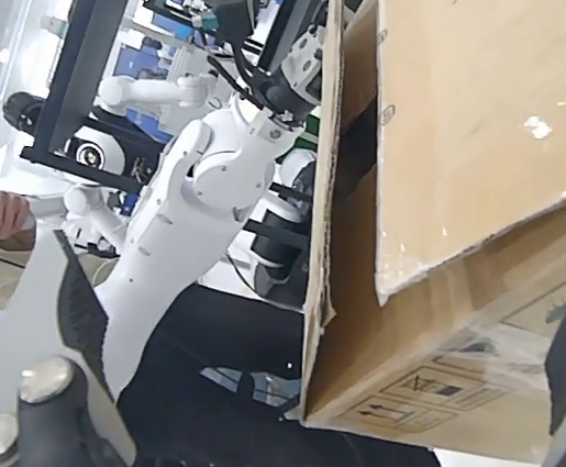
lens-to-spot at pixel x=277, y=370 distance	1117 mm.
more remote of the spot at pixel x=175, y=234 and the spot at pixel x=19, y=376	The spot at pixel x=175, y=234.
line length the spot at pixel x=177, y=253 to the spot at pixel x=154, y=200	63 mm.
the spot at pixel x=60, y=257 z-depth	111 mm.
